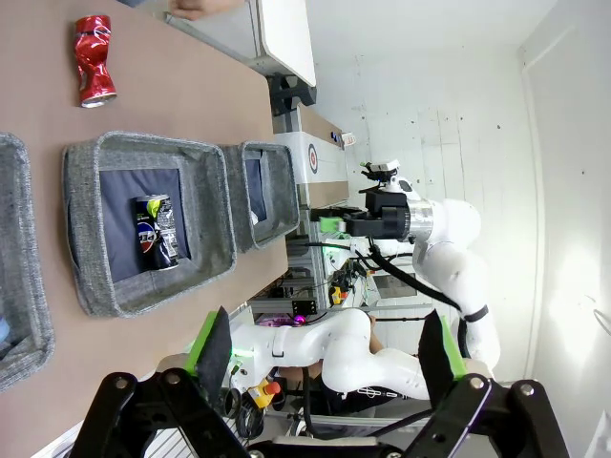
Is the crushed red can @ (94, 59) or the dark can @ (158, 243) the nearer one? Reply in plain English.
For the crushed red can @ (94, 59) versus the dark can @ (158, 243), closer to the camera is the crushed red can.
What's the z-distance of pixel (577, 278) from the camera? Round it. Reply in plain English.
Seen from the camera, pixel (577, 278) lies at a depth of 221 cm.
Quick one: depth of pixel (153, 169)? Round it. Reply in plain English.
Along the camera's viewing axis, pixel (153, 169) is 52 cm out.
